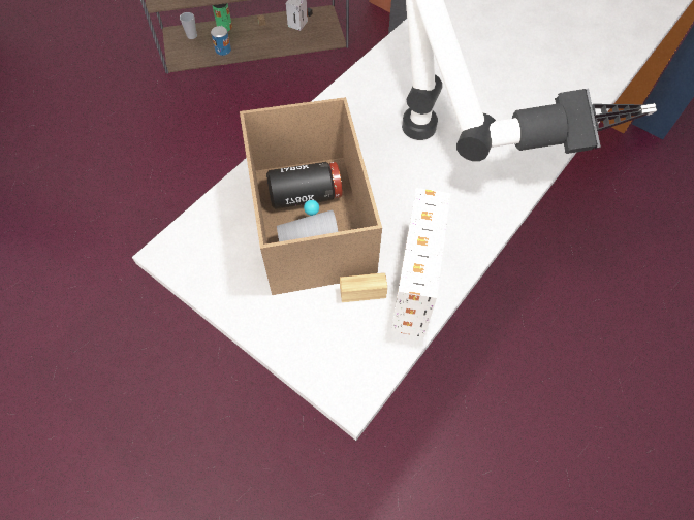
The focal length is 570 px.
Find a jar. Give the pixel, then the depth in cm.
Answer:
(304, 184), 109.2 cm

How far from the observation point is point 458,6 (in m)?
1.472

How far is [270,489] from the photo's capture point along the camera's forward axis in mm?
1736

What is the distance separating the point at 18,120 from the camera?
2.471 metres

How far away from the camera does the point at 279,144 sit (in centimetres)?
114.2

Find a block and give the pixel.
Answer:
[364,287]

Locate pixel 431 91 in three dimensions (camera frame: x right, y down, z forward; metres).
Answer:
(0.170, -0.340, 1.141)

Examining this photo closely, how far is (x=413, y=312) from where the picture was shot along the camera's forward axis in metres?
0.933

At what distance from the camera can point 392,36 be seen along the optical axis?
4.632 feet

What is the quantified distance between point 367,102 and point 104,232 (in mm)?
1340

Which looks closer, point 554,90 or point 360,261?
point 360,261

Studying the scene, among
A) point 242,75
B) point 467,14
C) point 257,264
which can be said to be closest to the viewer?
point 257,264

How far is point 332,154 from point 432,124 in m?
0.228

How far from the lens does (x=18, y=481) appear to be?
174.8 centimetres

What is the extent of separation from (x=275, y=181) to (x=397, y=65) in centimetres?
49.1

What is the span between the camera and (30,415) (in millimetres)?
1847

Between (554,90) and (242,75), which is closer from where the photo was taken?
(554,90)

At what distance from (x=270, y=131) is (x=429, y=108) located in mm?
327

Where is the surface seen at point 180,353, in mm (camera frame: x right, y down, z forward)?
(-567, 318, 1952)
